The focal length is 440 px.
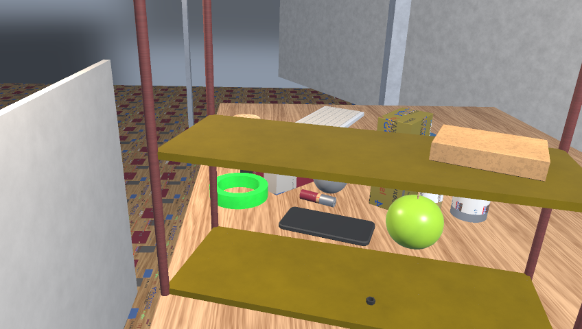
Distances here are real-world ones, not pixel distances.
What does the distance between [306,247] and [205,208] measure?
0.214m

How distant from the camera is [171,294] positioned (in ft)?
1.808

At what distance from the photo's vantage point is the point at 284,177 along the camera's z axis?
82.1 centimetres

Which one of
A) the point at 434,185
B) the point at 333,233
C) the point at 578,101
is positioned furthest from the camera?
the point at 333,233

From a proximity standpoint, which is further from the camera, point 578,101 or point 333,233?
point 333,233

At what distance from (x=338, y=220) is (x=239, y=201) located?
17.2cm

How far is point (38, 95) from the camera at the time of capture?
930 millimetres

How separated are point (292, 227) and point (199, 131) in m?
0.234

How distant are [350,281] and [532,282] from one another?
252 mm

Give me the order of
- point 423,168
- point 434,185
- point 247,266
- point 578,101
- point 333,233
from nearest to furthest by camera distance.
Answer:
point 434,185 → point 423,168 → point 578,101 → point 247,266 → point 333,233

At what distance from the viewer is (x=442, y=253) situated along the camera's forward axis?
65.8 cm

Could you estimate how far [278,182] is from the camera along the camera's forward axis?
2.669 feet

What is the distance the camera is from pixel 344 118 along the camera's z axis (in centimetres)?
125.3

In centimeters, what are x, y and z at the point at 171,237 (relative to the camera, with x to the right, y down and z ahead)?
(-55.8, 34.3, 208.0)

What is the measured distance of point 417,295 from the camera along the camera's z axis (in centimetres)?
55.2

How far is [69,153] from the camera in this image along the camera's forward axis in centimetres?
108.1

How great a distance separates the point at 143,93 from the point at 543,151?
0.415 m

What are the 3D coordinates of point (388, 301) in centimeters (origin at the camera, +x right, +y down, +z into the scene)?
(11.8, 16.7, 53.8)

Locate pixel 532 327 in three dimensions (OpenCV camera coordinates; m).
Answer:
(0.276, 0.186, 0.506)

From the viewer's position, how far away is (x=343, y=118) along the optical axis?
1253 mm

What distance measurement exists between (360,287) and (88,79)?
0.979 metres

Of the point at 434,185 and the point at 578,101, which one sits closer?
the point at 434,185

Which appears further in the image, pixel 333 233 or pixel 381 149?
pixel 333 233
